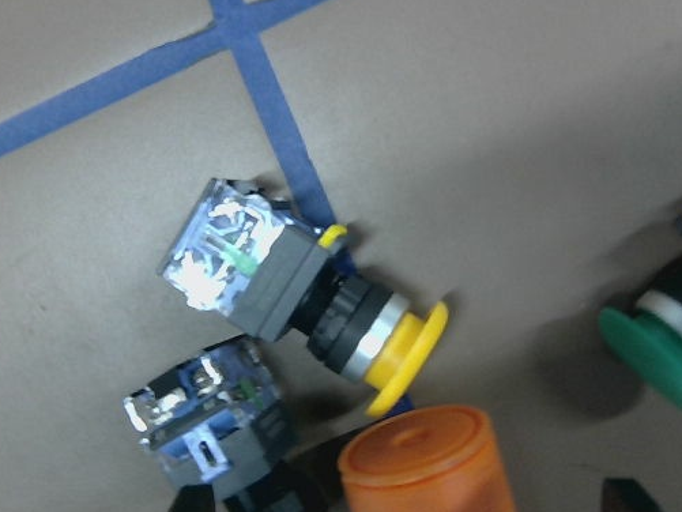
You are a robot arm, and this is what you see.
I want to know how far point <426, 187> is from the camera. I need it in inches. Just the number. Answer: 7.8
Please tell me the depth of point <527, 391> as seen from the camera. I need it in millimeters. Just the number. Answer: 200
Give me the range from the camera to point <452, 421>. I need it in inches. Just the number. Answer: 7.1
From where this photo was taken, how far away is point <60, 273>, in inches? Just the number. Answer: 8.4
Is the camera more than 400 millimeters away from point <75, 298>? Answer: no
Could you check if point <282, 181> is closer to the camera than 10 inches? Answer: yes
